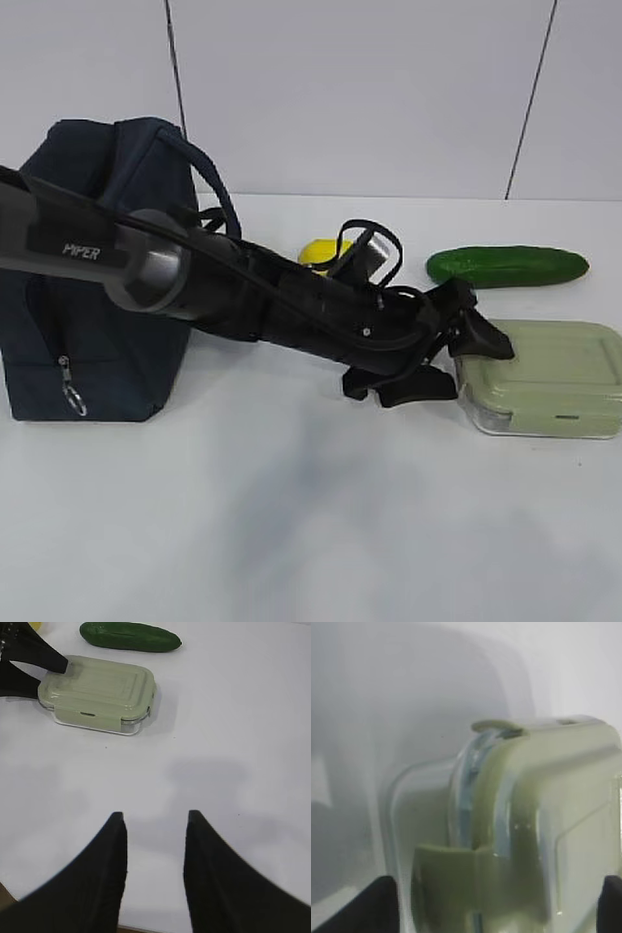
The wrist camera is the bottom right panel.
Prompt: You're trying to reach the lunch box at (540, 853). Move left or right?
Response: right

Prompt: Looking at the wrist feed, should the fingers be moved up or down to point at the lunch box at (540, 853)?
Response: up

